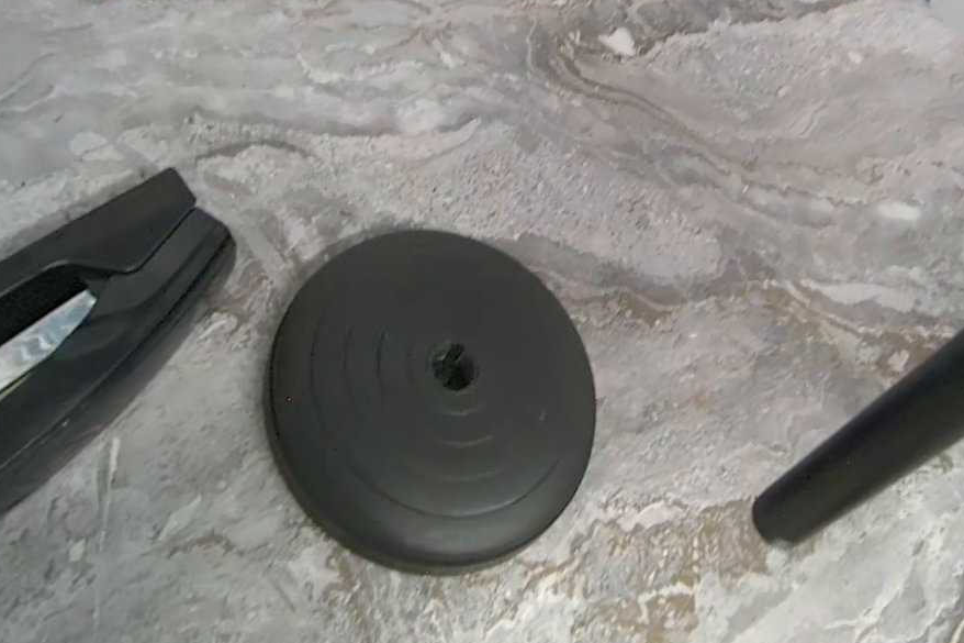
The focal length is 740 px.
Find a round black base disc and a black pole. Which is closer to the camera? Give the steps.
Round black base disc: at (434, 403), depth ≈ 23.9 cm
Black pole: at (946, 409), depth ≈ 14.2 cm
Compare the depths: 14.2 < 23.9
Closer to the camera: black pole
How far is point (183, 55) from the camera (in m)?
0.281
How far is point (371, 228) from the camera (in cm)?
27.9
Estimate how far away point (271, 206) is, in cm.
26.8
